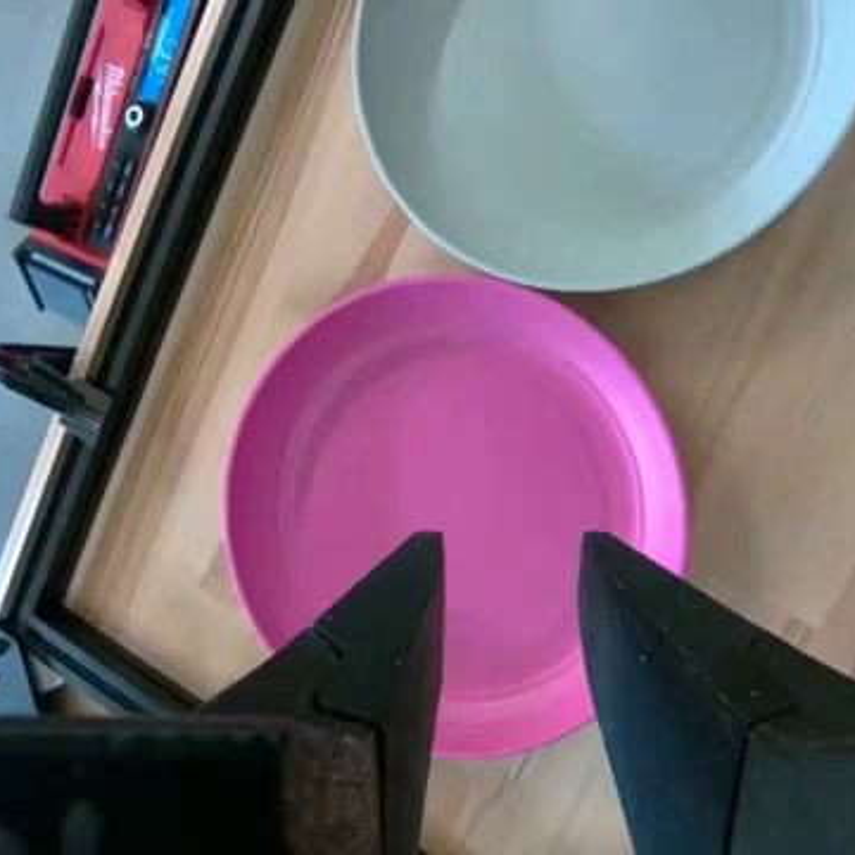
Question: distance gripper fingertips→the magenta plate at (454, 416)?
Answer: Straight-line range from the fingertips to the magenta plate at (454, 416): 0.222m.

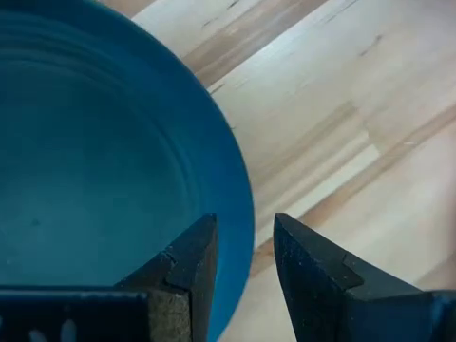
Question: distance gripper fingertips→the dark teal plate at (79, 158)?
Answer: Straight-line range from the fingertips to the dark teal plate at (79, 158): 0.088m.

